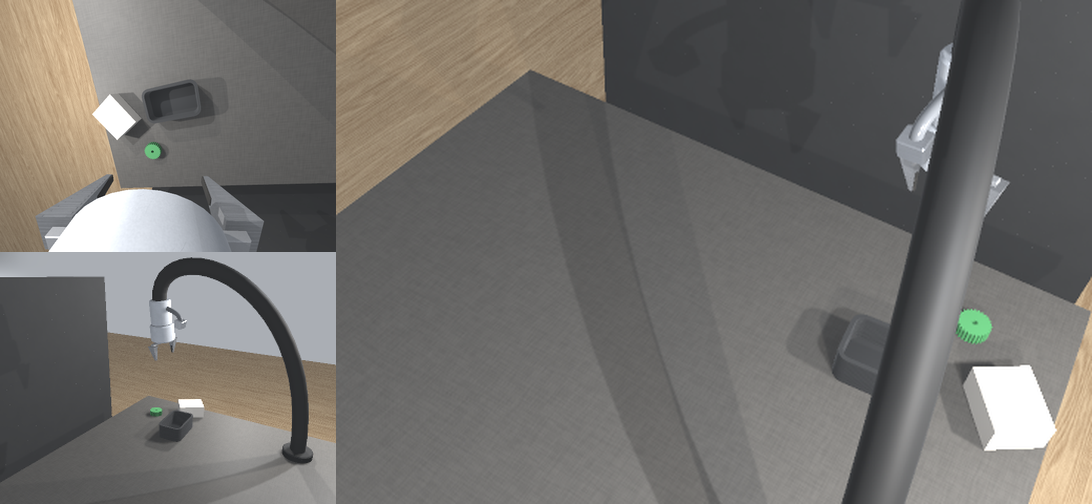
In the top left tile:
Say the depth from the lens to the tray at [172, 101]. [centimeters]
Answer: 37.8 cm
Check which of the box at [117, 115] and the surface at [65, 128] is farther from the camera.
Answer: the surface at [65, 128]
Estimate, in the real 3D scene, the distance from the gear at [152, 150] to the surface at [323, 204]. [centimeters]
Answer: 74.4 cm
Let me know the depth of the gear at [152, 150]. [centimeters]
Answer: 40.7 cm
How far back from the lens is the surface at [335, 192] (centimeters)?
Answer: 62.5 cm
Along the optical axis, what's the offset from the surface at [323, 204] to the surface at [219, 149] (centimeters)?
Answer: -18.2 cm
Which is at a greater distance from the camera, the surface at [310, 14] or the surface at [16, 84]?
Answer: the surface at [16, 84]
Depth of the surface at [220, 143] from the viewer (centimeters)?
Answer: 39.1 cm
